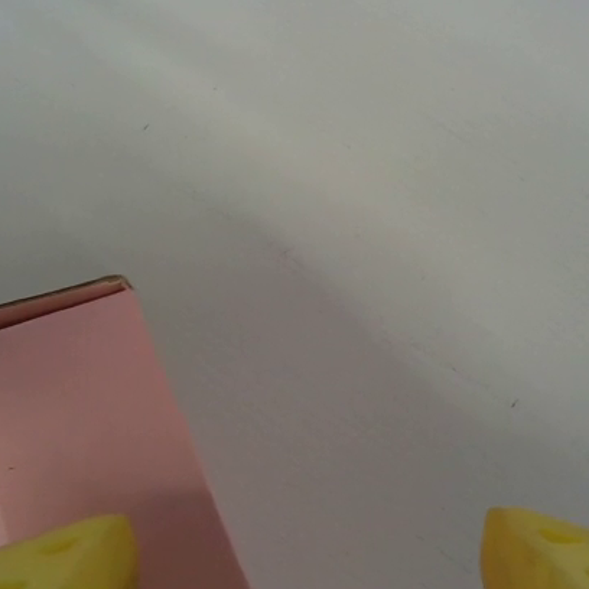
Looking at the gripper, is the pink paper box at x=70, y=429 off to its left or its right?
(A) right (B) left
(B)
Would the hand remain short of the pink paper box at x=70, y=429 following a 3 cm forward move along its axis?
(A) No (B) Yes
(A)
